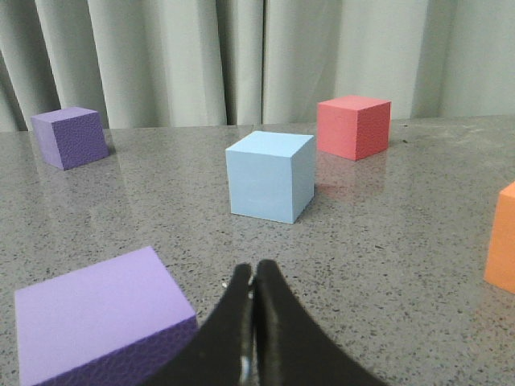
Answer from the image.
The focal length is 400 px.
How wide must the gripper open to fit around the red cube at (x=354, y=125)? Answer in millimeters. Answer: around 85 mm
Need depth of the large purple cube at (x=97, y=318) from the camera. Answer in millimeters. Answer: around 155 mm
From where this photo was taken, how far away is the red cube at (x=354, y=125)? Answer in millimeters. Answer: around 447 mm
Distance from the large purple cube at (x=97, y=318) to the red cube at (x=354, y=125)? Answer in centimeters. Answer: around 35.9 cm
